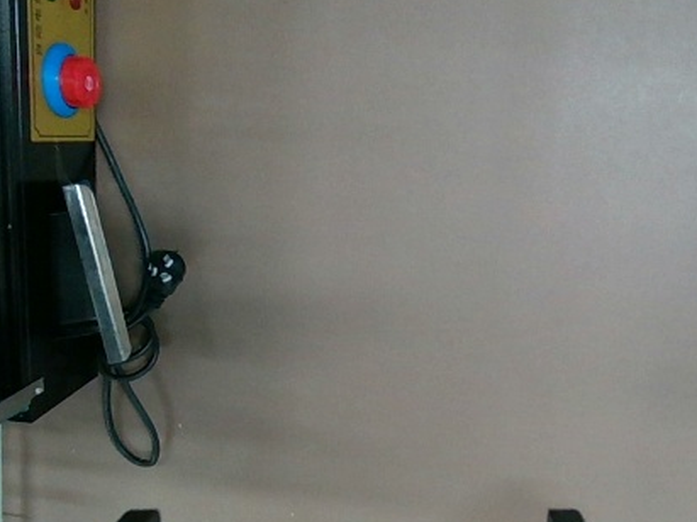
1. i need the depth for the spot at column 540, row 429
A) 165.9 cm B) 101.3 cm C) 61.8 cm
C
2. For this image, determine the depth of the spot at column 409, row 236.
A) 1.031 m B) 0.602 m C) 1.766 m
B
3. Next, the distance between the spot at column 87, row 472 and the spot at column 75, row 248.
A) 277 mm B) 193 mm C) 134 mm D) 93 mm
A
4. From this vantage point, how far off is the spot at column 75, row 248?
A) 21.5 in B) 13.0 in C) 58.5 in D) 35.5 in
A
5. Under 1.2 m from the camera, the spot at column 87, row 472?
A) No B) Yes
B
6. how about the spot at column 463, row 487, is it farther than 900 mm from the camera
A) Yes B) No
B
